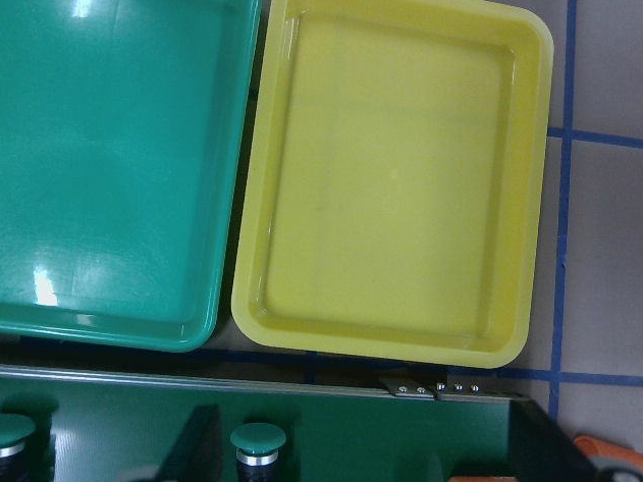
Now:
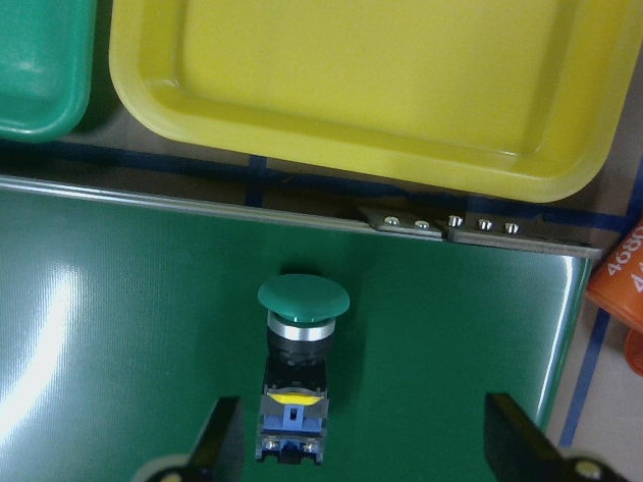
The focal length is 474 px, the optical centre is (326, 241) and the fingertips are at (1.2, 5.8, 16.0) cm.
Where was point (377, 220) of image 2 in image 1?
[394, 389]
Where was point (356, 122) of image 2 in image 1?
[373, 323]
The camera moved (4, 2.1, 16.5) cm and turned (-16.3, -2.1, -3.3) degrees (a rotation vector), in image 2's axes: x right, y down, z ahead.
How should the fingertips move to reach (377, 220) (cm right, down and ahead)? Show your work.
Same point in image 1: (394, 389)
Lens distortion: small
Without the rotation = (394, 389) rotated by (16.3, 2.1, 3.3) degrees = (404, 254)
Parallax in y = 254 - 220 = 34 px
Pixels from centre = 254 - 241 = 13 px
Depth = (focal length * move down - pixels from centre * move ahead) / parallax = (474 * 2.1 - 13 * 16.5) / 34 = (995.4 - 214.5) / 34 = 780.9 / 34 = 23.0 cm
Right of the camera = (x - centre x) * depth / focal length = (377 - 326) * 23.0 / 474 = 2.5 cm
Down from the camera = (y - centre y) * depth / focal length = (220 - 241) * 23.0 / 474 = -1.0 cm
From the fingertips = (right, down, depth) - fingertips = (2.5, -1.0, 23.0) - (1.2, 5.8, 16.0) = (1.3, -6.8, 7.0) cm
Between the fingers? no
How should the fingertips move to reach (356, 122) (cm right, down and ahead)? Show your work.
Same point in image 1: (373, 323)
Lens distortion: small
Without the rotation = (373, 323) rotated by (16.3, 2.1, 3.3) degrees = (389, 190)
Parallax in y = 190 - 122 = 68 px
Pixels from centre = 190 - 241 = -51 px
Depth = (focal length * move down - pixels from centre * move ahead) / parallax = (474 * 2.1 - (-51) * 16.5) / 68 = (995.4 - (-841.5)) / 68 = 1836.9 / 68 = 27.0 cm
Right of the camera = (x - centre x) * depth / focal length = (356 - 326) * 27.0 / 474 = 1.7 cm
Down from the camera = (y - centre y) * depth / focal length = (122 - 241) * 27.0 / 474 = -6.8 cm
From the fingertips = (right, down, depth) - fingertips = (1.7, -6.8, 27.0) - (1.2, 5.8, 16.0) = (0.5, -12.6, 11.0) cm
Between the fingers? no
